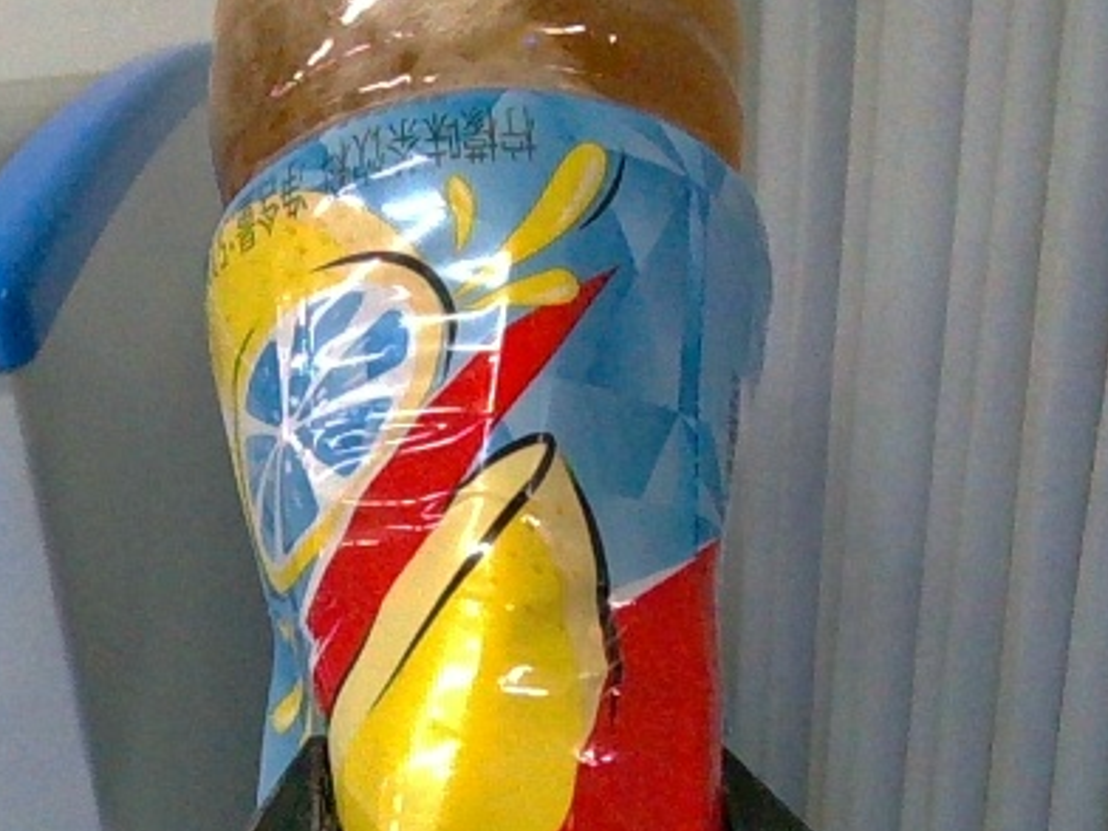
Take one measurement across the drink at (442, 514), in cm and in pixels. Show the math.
Physical span: about 3.7 cm
Opposite edges: (250, 514), (719, 514)
Span in the image = 719 - 250 = 469 px
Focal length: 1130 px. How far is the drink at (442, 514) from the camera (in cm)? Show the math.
Depth = focal length * physical span / span in the image = 1130 * 3.7 / 469 = 8.9 cm
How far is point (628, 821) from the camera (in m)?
0.076
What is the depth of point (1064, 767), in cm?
48.4
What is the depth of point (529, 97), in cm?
8.7
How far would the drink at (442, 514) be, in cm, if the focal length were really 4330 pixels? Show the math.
Depth = focal length * physical span / span in the image = 4330 * 3.7 / 469 = 34.2 cm
